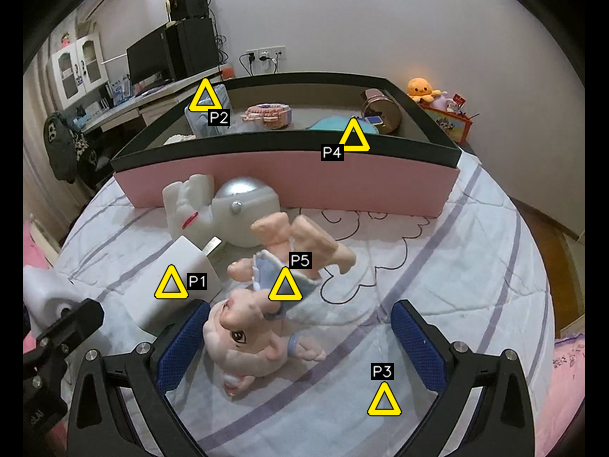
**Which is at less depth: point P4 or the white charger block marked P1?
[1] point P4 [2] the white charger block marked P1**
2

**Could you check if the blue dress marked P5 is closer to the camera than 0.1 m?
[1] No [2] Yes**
2

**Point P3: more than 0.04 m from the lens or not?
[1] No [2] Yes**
2

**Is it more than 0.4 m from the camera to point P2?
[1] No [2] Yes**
1

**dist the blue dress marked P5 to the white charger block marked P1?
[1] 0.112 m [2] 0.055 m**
2

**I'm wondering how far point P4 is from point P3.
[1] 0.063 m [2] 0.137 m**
2

